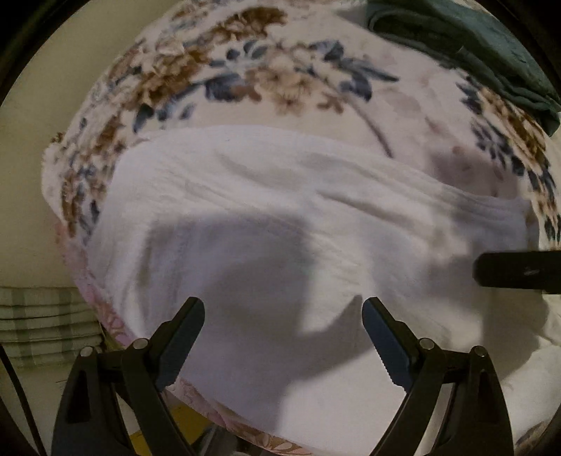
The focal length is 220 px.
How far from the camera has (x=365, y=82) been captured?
0.148 m

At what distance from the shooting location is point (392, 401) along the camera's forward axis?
10.7 cm

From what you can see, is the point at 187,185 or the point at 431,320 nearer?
the point at 431,320

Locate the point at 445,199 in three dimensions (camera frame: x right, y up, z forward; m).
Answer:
(0.117, 0.026, 0.119)

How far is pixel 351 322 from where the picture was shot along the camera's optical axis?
0.128 meters

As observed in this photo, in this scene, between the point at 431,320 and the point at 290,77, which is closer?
the point at 431,320

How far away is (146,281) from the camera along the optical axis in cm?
15.9

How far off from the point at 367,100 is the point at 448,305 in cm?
17.3

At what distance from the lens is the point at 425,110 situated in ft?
0.442

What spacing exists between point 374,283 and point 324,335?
48mm

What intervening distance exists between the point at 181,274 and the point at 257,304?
66 mm

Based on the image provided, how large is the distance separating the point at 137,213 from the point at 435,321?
0.263 metres

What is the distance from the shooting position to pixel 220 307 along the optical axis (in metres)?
0.144

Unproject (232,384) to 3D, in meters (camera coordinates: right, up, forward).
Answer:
(-0.036, -0.111, 0.129)

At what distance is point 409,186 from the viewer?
127 mm

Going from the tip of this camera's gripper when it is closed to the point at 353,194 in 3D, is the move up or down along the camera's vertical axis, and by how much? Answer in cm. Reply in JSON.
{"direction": "up", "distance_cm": 6.2}

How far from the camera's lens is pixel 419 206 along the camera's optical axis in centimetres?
12.5

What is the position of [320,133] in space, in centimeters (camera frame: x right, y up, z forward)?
(3.0, 7.7, 14.8)

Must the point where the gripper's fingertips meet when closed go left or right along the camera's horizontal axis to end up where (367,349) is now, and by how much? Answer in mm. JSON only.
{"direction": "right", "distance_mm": 58}

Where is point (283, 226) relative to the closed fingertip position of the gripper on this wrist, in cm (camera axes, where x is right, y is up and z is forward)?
(0.2, 4.0, 1.5)

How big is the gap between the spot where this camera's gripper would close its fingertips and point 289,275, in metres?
0.015

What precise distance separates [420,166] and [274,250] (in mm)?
125

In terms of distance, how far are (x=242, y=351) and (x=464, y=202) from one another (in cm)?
19.5

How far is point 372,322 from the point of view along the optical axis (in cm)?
9.9
